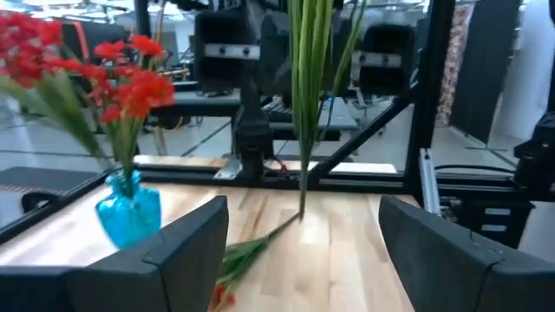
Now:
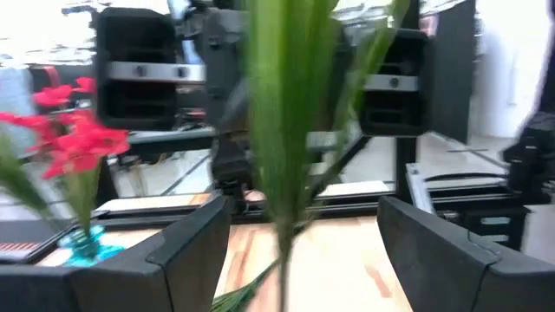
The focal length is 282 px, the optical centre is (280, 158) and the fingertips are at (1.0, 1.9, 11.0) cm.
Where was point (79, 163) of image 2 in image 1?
[132, 110]
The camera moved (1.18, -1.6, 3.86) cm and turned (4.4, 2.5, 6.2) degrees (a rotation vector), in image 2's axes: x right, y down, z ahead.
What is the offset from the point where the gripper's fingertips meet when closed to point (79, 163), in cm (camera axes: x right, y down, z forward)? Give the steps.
Match in image 1: (132, 110)
Lens distortion: small
With the camera's turn undone = (132, 110) rotated by (-4.4, -2.5, -6.2) degrees = (114, 148)
Disparity in x = 114 - 79 = 35 px
Pixels from centre = 114 - 280 = -166 px
Depth = (focal length × move right - pixels from centre × move ahead) / disparity = (282 × 1.18 - (-166) × 3.86) / 35 = (332.76 - (-640.76)) / 35 = 973.52 / 35 = 27.8 cm
Right of the camera ≈ -20.1 cm
Down from the camera ≈ 0.5 cm
From the fingertips = (right, down, depth) - fingertips = (-20.1, 0.5, 27.8) - (1.0, 1.9, 11.0) = (-21.1, -1.4, 16.8) cm
If I closed now, would that point be between the fingertips? no
